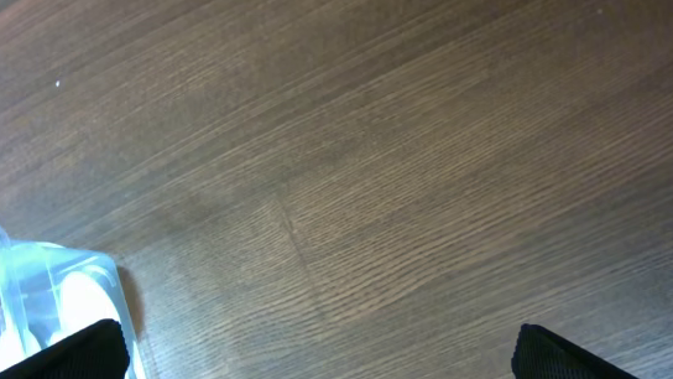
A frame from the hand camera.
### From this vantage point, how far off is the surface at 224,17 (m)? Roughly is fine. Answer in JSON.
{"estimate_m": 0.32}

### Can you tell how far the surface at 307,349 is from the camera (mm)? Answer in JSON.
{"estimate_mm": 259}

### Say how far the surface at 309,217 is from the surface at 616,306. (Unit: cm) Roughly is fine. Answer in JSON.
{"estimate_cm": 19}

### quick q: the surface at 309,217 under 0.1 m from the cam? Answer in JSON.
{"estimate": false}

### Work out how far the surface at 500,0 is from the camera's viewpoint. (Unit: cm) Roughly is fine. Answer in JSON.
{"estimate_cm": 28}

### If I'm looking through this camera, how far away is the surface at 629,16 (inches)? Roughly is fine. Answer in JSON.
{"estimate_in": 11}

